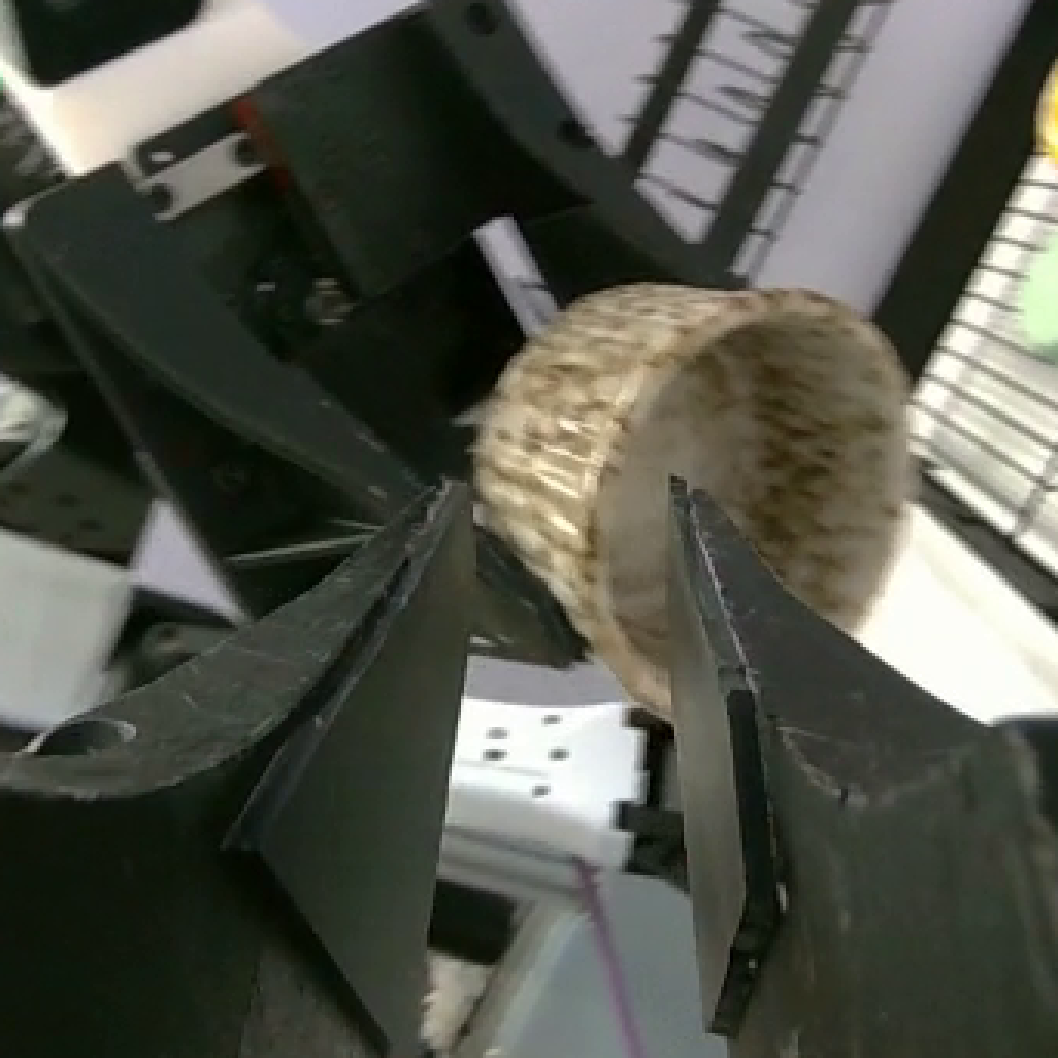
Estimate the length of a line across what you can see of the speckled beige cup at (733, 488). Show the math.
Physical span ≈ 7.4 cm
Endpoints: (579, 303), (848, 627)
Apparent span = √((848 − 579)² + (627 − 303)²) = 421 px
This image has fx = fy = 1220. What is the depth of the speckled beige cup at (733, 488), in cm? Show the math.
Distance = focal length × physical span / apparent span = 1220 × 7.4 / 421 = 21.4 cm
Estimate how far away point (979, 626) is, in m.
0.62
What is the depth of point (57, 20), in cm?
22.7
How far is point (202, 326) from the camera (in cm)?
21.5
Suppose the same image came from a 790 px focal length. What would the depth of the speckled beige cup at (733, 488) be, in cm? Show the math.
Distance = focal length × physical span / apparent span = 790 × 7.4 / 421 = 13.9 cm
